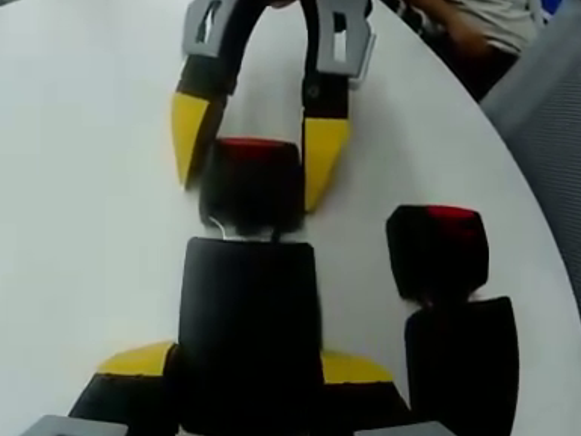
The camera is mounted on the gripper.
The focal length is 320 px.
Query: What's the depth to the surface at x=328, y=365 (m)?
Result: 0.097 m.
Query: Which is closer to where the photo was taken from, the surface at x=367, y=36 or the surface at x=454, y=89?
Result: The surface at x=367, y=36.
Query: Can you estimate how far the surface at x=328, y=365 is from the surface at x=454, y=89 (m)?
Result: 0.306 m.
